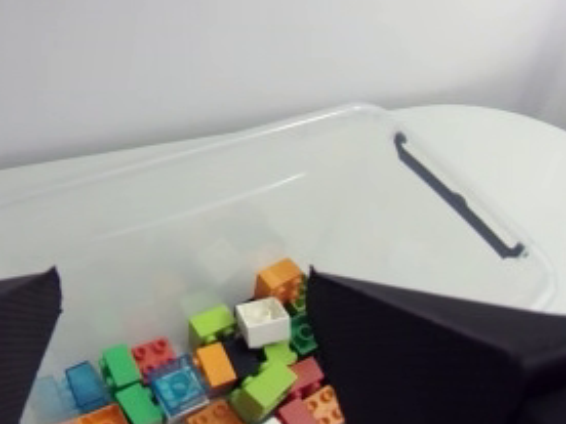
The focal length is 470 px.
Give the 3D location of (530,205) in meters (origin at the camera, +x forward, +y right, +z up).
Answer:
(0.589, 0.350, 0.000)

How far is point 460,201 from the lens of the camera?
29.4cm

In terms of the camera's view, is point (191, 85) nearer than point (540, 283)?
No

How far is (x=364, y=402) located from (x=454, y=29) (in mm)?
698

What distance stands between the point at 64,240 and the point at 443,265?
0.246 meters

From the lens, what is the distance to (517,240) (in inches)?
10.35

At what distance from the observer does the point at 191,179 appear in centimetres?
26.3

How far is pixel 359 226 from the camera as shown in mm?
366

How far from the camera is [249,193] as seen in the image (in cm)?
29.9

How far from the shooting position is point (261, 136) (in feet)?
0.907

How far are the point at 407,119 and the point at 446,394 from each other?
2.143 feet

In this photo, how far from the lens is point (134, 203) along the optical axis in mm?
249

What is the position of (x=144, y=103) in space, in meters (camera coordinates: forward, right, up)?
(0.492, -0.153, 0.121)

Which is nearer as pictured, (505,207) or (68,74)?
(68,74)

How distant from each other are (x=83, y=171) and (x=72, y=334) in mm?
243

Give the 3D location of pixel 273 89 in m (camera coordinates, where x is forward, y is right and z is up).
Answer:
(0.568, -0.009, 0.153)

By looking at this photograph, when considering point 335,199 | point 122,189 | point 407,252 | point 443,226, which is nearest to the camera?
point 122,189

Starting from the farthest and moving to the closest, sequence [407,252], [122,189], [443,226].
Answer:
[407,252]
[443,226]
[122,189]

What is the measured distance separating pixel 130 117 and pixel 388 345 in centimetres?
47.5

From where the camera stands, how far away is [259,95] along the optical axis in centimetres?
56.2

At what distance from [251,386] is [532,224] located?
1.498ft

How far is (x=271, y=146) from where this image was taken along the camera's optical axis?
28.7 centimetres
